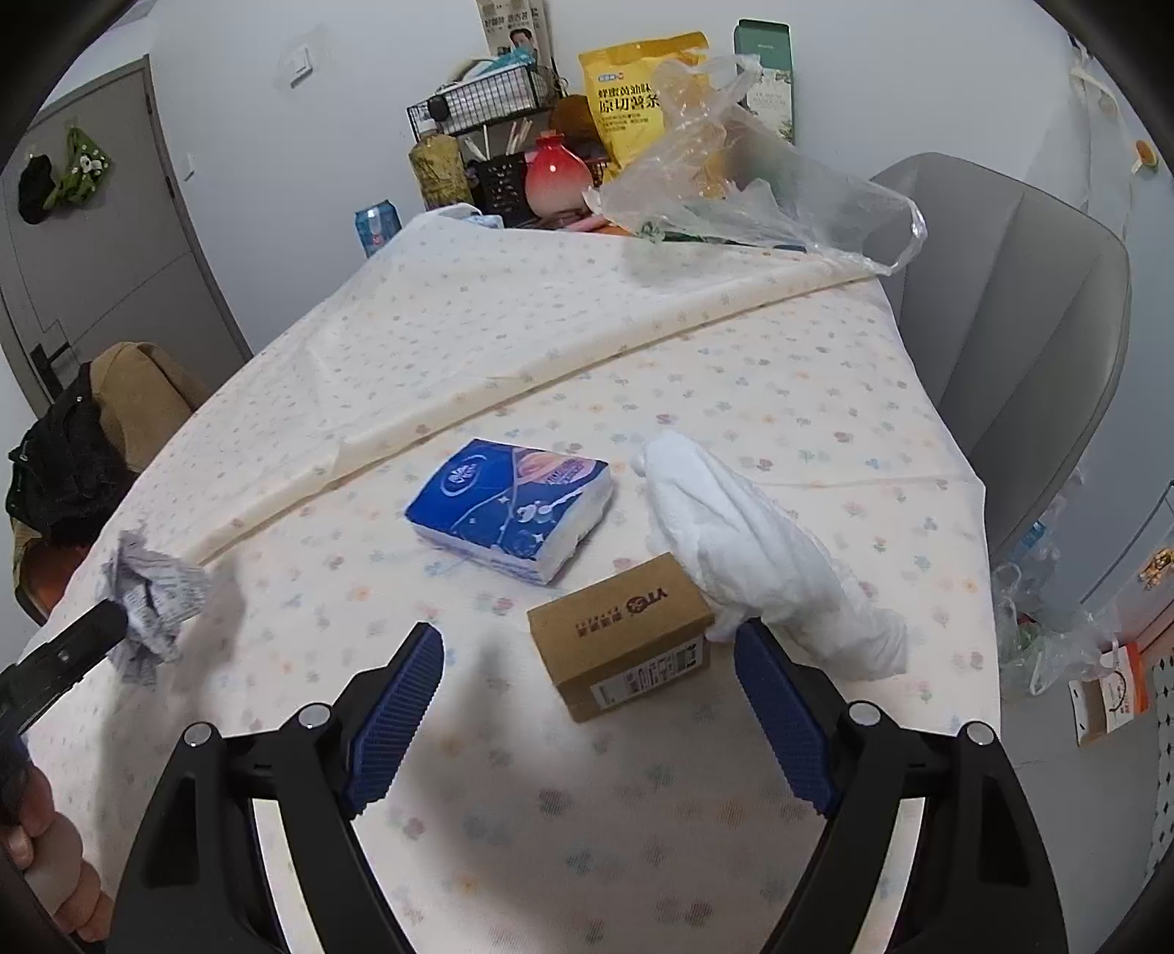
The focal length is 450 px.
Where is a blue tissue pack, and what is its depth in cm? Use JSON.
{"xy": [511, 508], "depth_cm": 15.9}
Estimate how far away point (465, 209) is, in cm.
40.4
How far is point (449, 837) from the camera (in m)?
0.10
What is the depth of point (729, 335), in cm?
26.5
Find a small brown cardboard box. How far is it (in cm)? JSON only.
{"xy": [621, 637], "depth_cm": 11.1}
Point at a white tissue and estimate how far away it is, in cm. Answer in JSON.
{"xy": [752, 561], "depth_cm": 11.1}
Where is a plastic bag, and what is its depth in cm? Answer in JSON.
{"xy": [674, 190], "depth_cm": 24.4}
